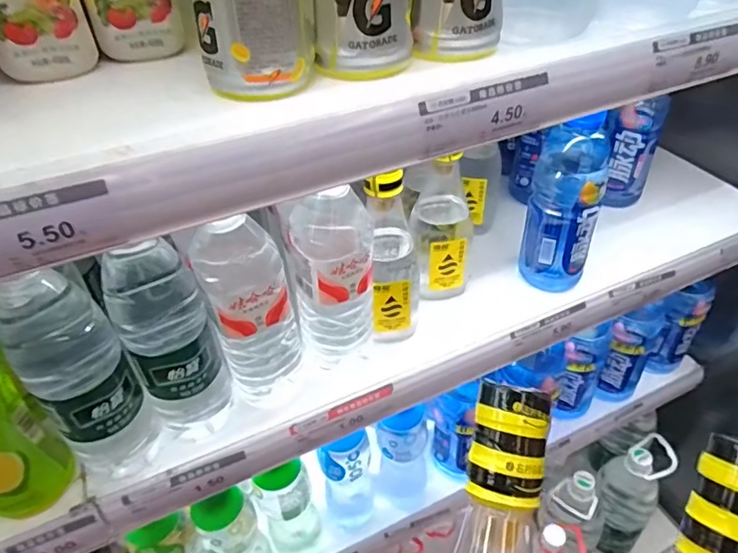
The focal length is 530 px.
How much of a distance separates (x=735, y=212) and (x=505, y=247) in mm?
317

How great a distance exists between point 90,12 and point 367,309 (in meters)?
0.300

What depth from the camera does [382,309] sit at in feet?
1.679

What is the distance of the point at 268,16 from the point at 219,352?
264mm

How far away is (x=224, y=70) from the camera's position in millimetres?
324

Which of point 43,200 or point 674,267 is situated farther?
point 674,267

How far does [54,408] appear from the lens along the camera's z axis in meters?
0.381

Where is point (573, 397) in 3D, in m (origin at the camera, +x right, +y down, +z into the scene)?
(0.304, 0.180, 0.783)

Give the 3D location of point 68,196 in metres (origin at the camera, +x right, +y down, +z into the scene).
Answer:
(-0.151, -0.040, 0.271)

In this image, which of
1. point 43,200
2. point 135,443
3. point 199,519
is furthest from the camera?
point 199,519

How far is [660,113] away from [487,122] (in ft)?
1.276

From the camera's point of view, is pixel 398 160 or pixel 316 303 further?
pixel 316 303

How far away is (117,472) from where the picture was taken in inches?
17.75

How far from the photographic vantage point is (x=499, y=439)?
0.236 metres

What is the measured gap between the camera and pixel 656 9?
41.3cm

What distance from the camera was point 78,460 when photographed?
0.441 meters

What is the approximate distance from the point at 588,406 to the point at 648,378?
0.131m

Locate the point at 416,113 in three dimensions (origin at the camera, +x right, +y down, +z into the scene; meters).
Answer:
(0.029, -0.101, 0.329)

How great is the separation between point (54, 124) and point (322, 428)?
32.0cm

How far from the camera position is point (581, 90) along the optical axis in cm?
37.7

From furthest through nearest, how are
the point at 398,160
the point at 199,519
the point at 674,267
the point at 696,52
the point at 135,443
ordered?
the point at 674,267
the point at 199,519
the point at 135,443
the point at 696,52
the point at 398,160

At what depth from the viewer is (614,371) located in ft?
2.581

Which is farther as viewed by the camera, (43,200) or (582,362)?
(582,362)
